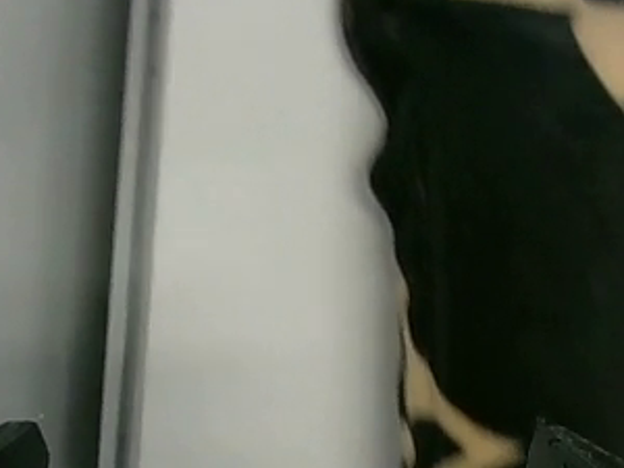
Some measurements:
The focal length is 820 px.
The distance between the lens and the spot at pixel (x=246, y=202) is 44.0 cm.
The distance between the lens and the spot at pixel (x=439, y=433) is 33.4 cm.
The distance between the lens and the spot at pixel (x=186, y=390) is 42.7 cm.
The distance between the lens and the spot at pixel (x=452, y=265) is 33.9 cm.
